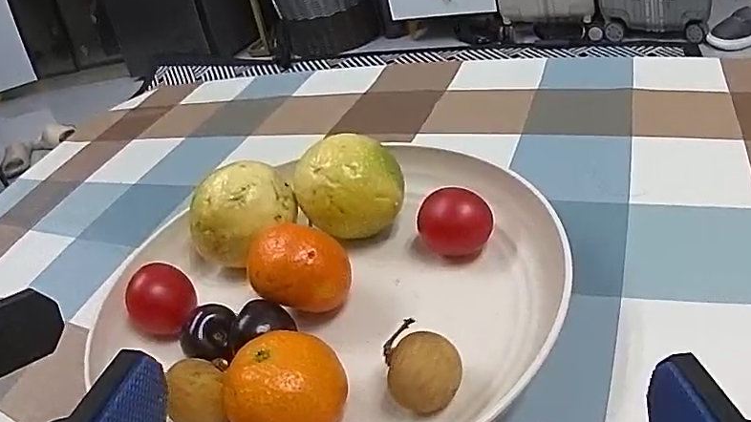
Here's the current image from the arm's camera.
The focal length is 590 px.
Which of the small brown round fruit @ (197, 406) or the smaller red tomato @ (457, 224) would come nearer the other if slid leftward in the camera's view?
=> the smaller red tomato
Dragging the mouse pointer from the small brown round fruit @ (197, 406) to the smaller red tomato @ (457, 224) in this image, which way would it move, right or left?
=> right
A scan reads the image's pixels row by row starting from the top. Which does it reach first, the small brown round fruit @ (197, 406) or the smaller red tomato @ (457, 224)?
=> the smaller red tomato
